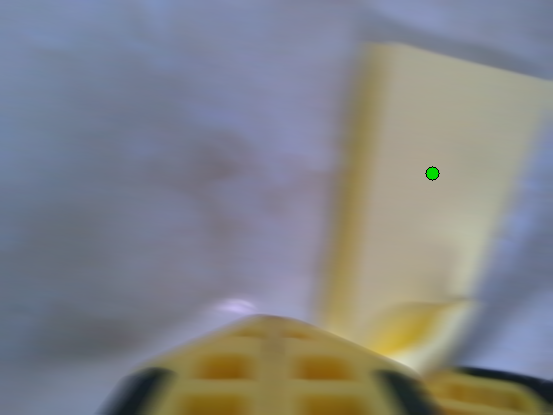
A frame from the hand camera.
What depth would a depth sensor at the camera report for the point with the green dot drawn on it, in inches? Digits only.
5.1
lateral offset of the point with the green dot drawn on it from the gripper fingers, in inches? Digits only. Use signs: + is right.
2.4
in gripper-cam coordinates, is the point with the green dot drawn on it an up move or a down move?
up
